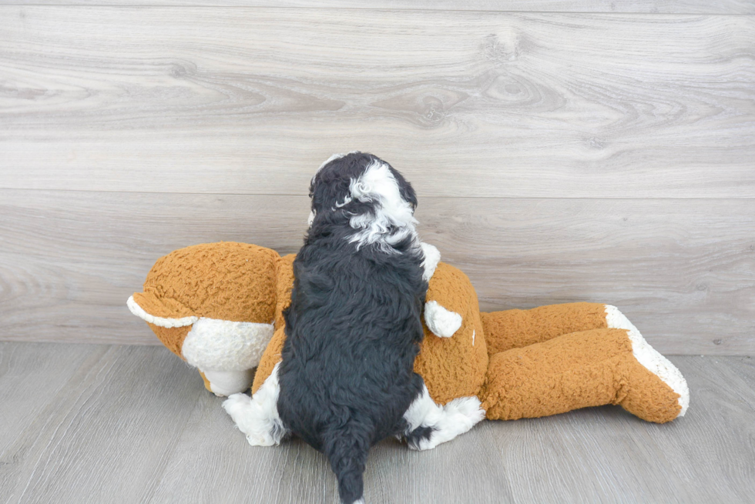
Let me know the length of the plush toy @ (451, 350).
I'd put the plush toy @ (451, 350) at 60.0 cm.
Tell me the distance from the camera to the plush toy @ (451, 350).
Depth: 78.6 cm.
